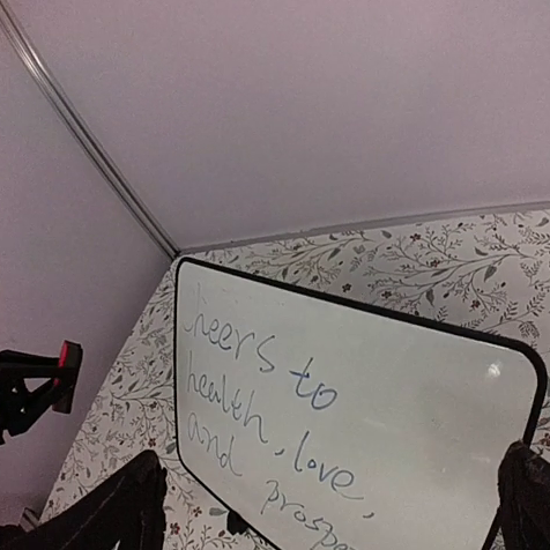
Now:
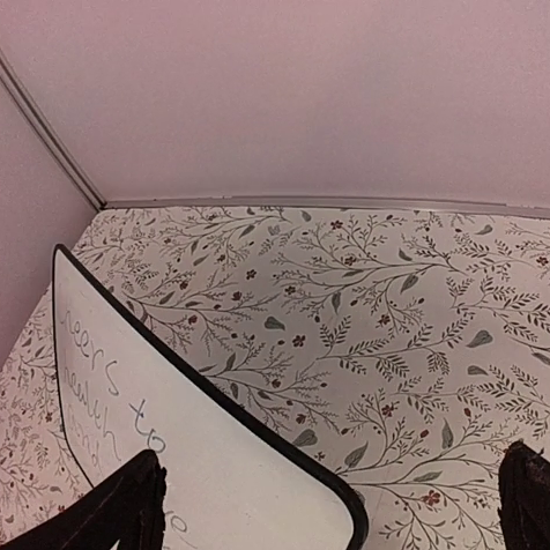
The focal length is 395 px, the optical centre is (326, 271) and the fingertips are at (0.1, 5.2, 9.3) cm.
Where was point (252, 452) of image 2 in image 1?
[443, 353]
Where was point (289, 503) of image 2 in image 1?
[477, 383]
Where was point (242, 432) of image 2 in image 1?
[430, 338]
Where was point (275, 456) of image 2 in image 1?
[463, 345]
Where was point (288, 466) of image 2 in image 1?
[475, 348]
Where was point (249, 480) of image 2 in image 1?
[437, 381]
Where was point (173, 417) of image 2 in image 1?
[350, 359]
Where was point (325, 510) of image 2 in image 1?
[511, 373]
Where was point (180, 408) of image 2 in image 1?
[360, 346]
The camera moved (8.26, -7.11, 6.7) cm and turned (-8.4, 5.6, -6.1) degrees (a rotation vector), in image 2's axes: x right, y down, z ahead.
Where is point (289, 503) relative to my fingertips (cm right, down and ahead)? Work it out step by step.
In image 1: (477, 383)
Lens distortion: too large to triangulate
Depth ≈ 17.2 cm
Right of the camera ≈ -1.8 cm
Down from the camera ≈ 11.5 cm
Offset = (right, down, depth) - fingertips = (-1.8, 11.5, 17.2) - (0.1, 5.2, 9.3) = (-1.9, 6.3, 7.9) cm
Between the fingers? no
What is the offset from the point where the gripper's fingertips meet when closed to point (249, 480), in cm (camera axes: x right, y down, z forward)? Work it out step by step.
In image 1: (437, 381)
Lens distortion: too large to triangulate
Depth ≈ 18.9 cm
Right of the camera ≈ -4.2 cm
Down from the camera ≈ 11.2 cm
Offset = (right, down, depth) - fingertips = (-4.2, 11.2, 18.9) - (0.1, 5.2, 9.3) = (-4.3, 6.0, 9.6) cm
Between the fingers? no
